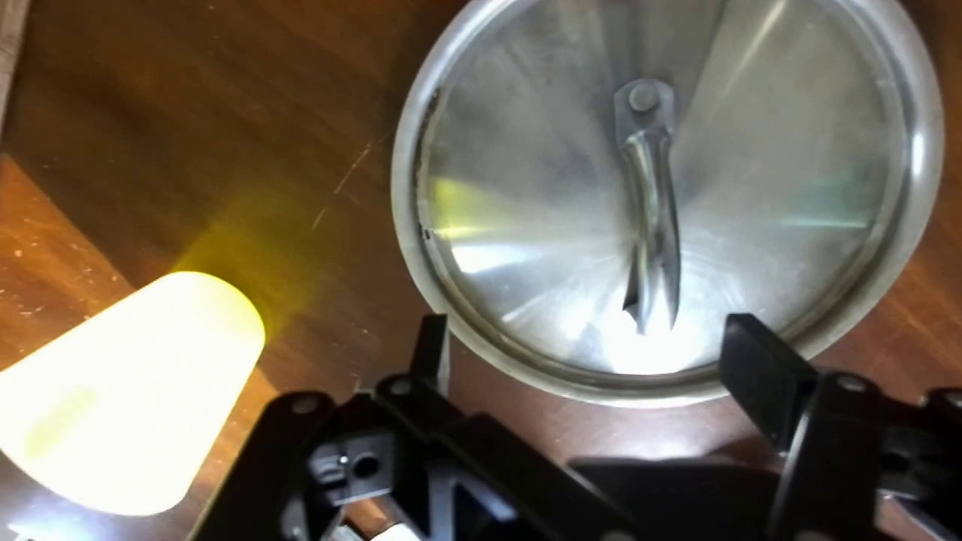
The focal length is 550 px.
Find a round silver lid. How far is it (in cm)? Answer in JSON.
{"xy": [713, 195], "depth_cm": 20.4}
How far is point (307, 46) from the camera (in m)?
0.198
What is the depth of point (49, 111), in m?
0.227
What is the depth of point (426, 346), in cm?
13.6
